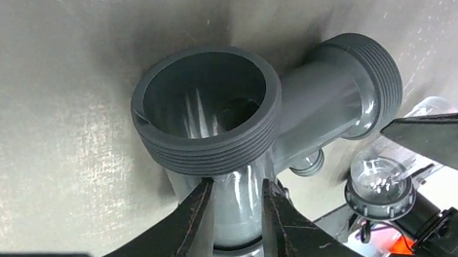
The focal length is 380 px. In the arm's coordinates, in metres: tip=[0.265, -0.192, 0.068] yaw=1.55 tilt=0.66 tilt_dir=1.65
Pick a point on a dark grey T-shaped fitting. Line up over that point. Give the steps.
Dark grey T-shaped fitting: pixel (214, 114)
Where the gripper would land: (235, 189)
Gap right in the image ≈ 0.014 m (as if seen from straight overhead; perspective puts the point's pixel left of the landing spot)
Gap up in the image ≈ 0.008 m
Image right, in the arm's axes = (cos(yaw), sin(yaw)) = (cos(1.55), sin(1.55)) = (0.021, 1.000)
Image up, in the arm's axes = (-sin(yaw), cos(yaw)) = (-1.000, 0.021)
Move = gap right * image right + gap up * image up = 0.014 * (0.021, 1.000) + 0.008 * (-1.000, 0.021) = (-0.008, 0.014) m
Target = tip + move = (0.265, -0.192) + (-0.008, 0.014) = (0.257, -0.178) m
Length of the move = sqrt((-0.008)^2 + 0.014^2) = 0.016 m
Already lined up (within 0.02 m)? 0.016 < 0.02, so yes
